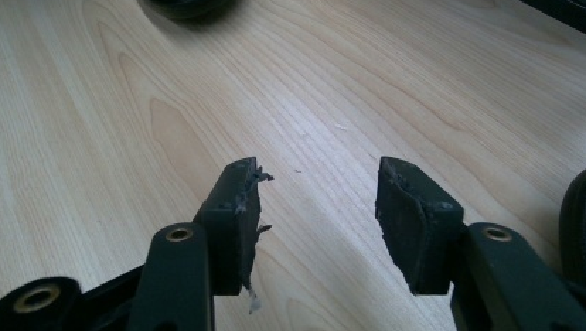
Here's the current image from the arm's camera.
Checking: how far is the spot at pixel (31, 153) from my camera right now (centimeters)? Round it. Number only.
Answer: 21
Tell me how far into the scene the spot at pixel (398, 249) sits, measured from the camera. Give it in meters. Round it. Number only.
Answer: 0.09
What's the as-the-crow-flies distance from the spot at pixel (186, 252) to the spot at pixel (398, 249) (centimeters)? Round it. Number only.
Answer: 6
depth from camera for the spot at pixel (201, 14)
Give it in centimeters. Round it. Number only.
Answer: 24
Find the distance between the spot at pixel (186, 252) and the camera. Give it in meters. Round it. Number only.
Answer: 0.06
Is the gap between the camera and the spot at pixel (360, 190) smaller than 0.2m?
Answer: yes
